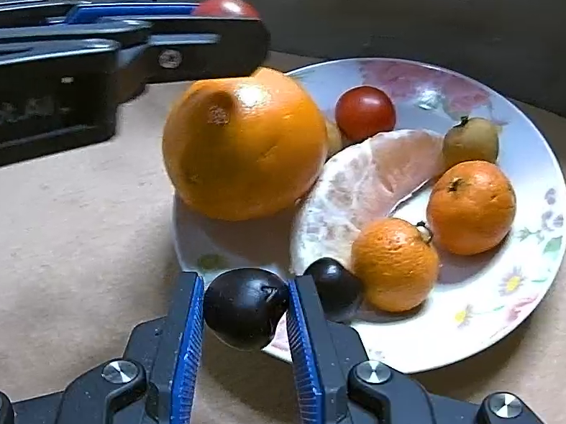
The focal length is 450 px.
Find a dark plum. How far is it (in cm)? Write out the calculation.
Pixel: (337, 286)
Edges: (321, 259), (351, 312)
Apparent size = √((351 − 321)² + (312 − 259)²) = 61 px
Real size ≈ 2.2 cm
Depth = focal length × real size / apparent size = 450 × 2.2 / 61 = 16.2 cm
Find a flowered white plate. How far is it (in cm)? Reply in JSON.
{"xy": [524, 297], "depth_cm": 13.6}
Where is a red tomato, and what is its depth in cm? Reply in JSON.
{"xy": [366, 111], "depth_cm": 21.4}
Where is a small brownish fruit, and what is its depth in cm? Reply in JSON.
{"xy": [470, 142], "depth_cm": 18.4}
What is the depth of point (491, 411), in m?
0.063
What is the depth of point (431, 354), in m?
0.133
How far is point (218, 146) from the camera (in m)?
0.159
